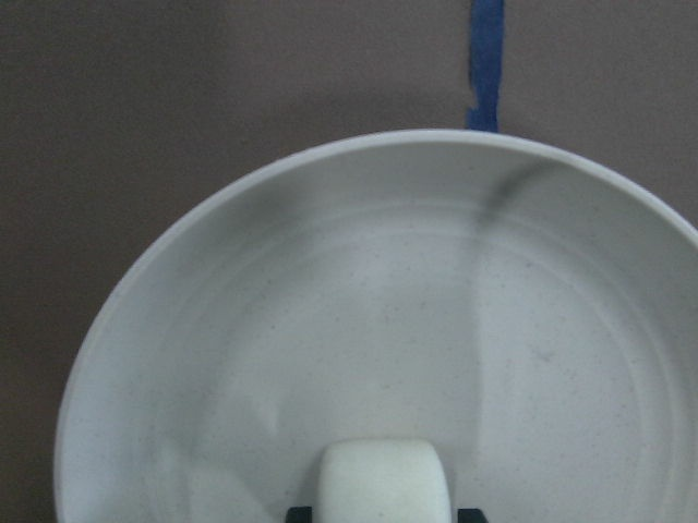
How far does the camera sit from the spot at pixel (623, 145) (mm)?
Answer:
153 millimeters
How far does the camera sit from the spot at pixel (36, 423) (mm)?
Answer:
164 millimeters
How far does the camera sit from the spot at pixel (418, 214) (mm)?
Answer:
149 millimeters
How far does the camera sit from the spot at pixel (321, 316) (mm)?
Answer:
157 millimeters
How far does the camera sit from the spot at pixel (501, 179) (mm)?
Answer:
139 millimeters
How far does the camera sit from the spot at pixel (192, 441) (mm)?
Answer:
160 millimeters
